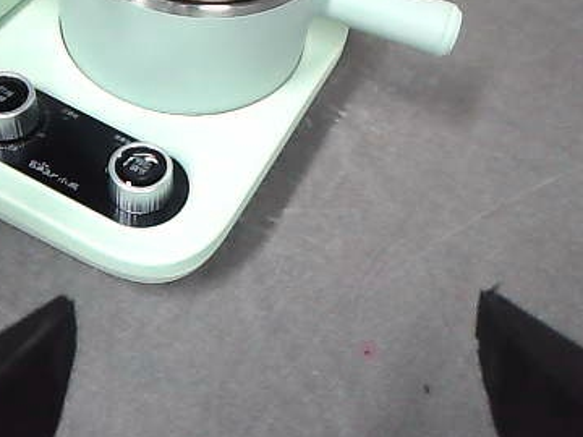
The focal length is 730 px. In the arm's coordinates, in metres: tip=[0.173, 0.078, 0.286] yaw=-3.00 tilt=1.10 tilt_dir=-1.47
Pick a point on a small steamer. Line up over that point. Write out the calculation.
Small steamer: at (180, 41)
Spot straight below the gripper: below the picture
Gap right in the picture ≈ -0.037 m
Gap up in the picture ≈ 0.231 m
Picture right, in the arm's axes = (cos(yaw), sin(yaw)) = (cos(-3.00), sin(-3.00)) = (-0.990, -0.141)
Picture up, in the arm's axes = (-sin(yaw), cos(yaw)) = (0.141, -0.990)
Move = gap right × picture right + gap up × picture up = -0.037 × (-0.990, -0.141) + 0.231 × (0.141, -0.990) = (0.069, -0.223) m
Target = tip + move = (0.173, 0.078) + (0.069, -0.223) = (0.242, -0.145) m
Length of the move = √(0.069² + (-0.223)²) = 0.233 m
Lined up already (within 0.02 m)? 0.233 ≥ 0.02, so no
